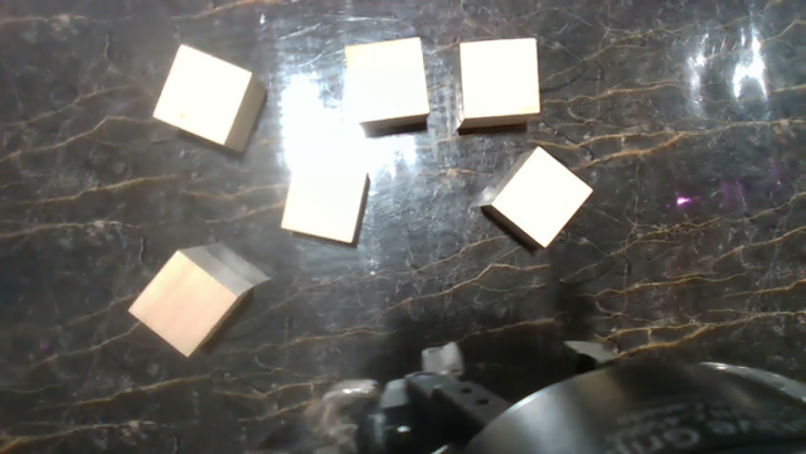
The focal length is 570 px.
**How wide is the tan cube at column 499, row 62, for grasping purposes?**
roughly 5.0 cm

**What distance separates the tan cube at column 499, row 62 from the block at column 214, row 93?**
roughly 18.5 cm

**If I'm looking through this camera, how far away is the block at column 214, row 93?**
roughly 36.5 cm

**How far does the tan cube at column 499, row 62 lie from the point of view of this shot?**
roughly 37.5 cm

